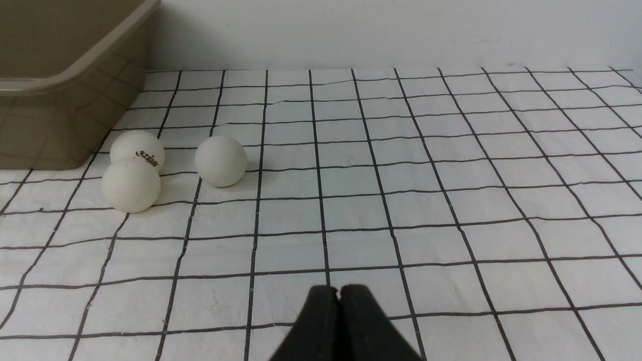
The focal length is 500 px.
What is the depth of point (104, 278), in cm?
31.8
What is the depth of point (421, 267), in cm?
32.3
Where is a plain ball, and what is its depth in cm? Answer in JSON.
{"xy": [131, 184], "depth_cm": 35.2}
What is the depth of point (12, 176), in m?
0.410
